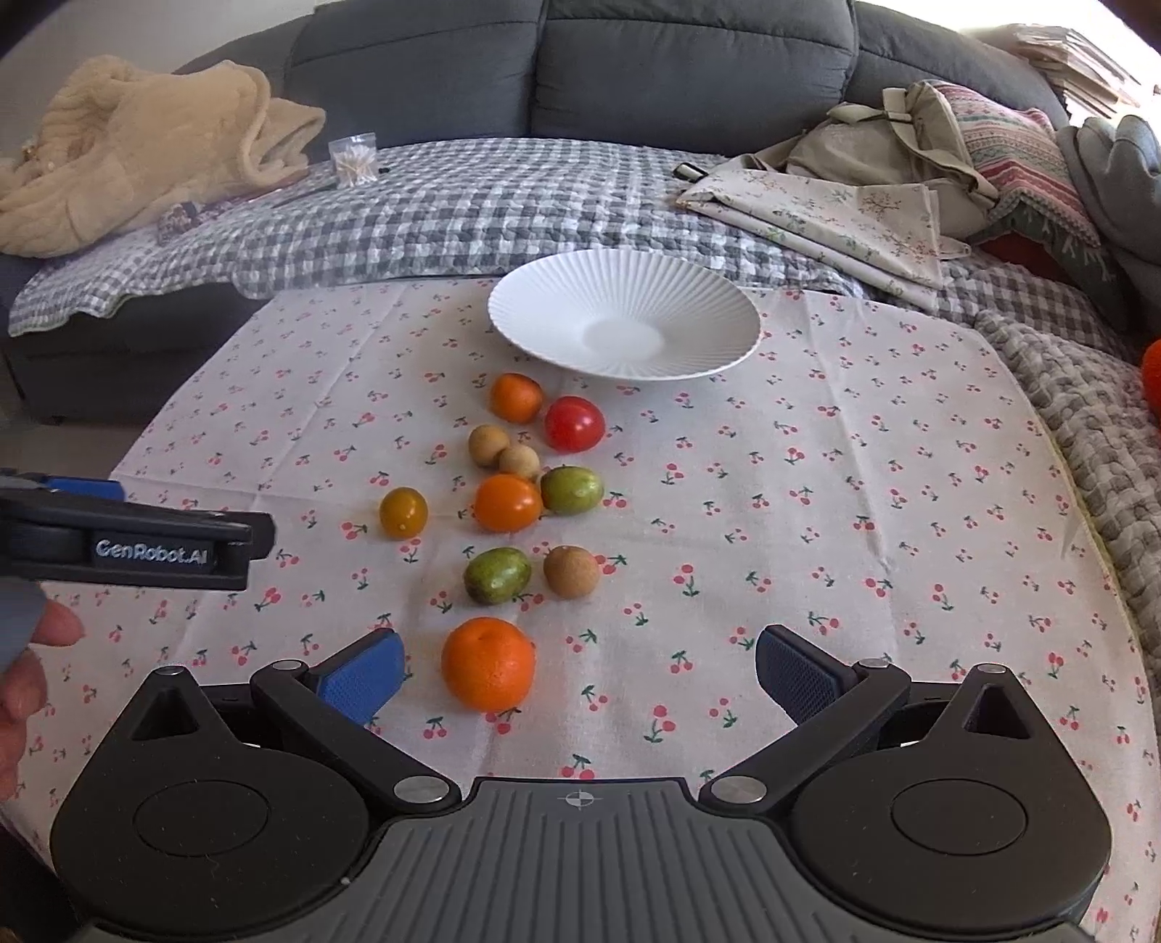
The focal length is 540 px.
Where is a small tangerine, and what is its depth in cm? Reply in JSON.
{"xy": [516, 398], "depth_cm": 35.3}
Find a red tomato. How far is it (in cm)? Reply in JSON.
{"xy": [574, 423], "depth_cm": 33.7}
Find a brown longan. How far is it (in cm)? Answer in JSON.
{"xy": [572, 570], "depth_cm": 26.6}
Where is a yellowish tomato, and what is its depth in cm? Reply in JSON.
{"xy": [403, 512], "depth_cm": 29.5}
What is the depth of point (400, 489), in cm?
30.5
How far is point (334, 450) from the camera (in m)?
0.36
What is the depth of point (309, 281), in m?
0.55
